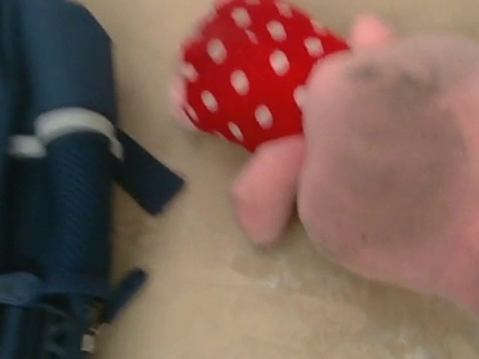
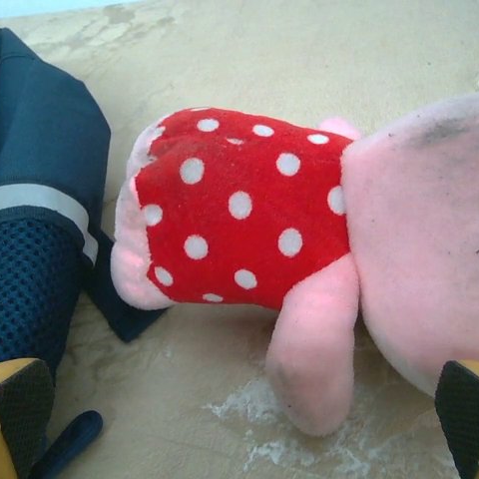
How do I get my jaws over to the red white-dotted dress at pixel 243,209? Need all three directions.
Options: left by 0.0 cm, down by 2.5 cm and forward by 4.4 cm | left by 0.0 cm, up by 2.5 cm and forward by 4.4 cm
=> left by 0.0 cm, up by 2.5 cm and forward by 4.4 cm
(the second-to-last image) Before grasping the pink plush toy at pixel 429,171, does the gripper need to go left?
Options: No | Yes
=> No
